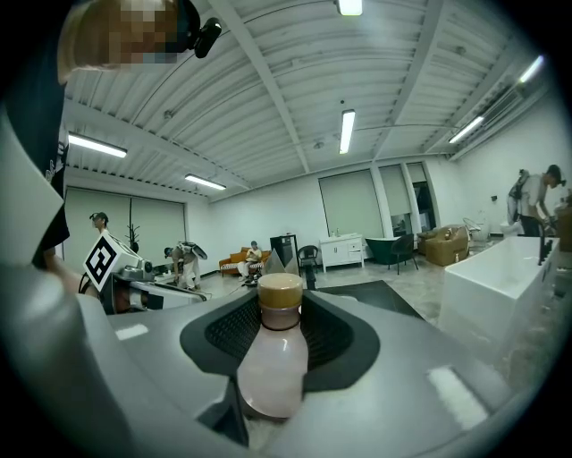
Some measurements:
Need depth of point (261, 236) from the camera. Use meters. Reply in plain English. Approximately 4.09 meters.
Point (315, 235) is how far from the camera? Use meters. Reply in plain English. That's 3.66 meters.
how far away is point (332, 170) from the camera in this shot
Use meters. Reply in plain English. It's roughly 3.56 meters from the lens.
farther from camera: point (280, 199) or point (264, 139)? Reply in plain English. Point (280, 199) lies farther out.
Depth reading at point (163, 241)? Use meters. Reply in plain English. The camera is 3.06 meters from point (163, 241).
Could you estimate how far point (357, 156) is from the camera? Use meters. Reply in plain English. About 3.07 meters.
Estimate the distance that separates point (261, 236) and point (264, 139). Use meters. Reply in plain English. Roughly 2.68 meters.
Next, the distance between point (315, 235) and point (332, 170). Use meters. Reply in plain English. I'd say 1.92 meters.
